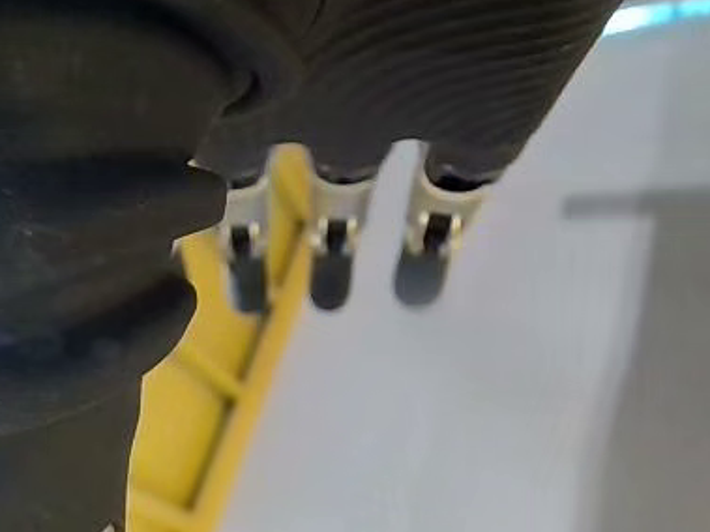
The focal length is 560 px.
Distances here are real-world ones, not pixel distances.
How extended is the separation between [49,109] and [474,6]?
0.049 m

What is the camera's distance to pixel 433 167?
0.125m

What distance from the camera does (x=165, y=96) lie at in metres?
0.061

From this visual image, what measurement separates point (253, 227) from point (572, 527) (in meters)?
0.778

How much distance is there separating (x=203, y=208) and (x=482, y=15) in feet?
0.129

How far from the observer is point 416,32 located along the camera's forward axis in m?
0.076

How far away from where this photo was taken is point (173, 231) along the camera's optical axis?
6.5 centimetres

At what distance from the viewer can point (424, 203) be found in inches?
5.66

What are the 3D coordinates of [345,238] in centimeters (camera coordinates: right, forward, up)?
(-0.3, 16.5, 0.7)

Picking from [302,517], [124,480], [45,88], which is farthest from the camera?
[302,517]

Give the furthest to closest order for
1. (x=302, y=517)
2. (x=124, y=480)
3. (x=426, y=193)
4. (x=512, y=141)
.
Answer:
(x=302, y=517), (x=426, y=193), (x=512, y=141), (x=124, y=480)

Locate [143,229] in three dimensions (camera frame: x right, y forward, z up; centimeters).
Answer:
(-2.3, 6.0, 0.4)

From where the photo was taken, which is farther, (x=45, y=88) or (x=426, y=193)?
(x=426, y=193)

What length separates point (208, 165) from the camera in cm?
10.7

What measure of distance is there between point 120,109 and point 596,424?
889 mm

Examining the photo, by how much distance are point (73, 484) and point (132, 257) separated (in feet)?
0.098

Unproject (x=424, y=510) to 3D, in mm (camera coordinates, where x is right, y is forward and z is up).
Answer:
(107, 827, -367)

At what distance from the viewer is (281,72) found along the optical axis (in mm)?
69

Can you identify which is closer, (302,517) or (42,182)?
(42,182)

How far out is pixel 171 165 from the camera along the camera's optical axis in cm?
6.5

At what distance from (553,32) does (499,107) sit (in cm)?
1.3

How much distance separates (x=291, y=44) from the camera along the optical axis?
0.222ft

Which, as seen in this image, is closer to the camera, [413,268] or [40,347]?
[40,347]
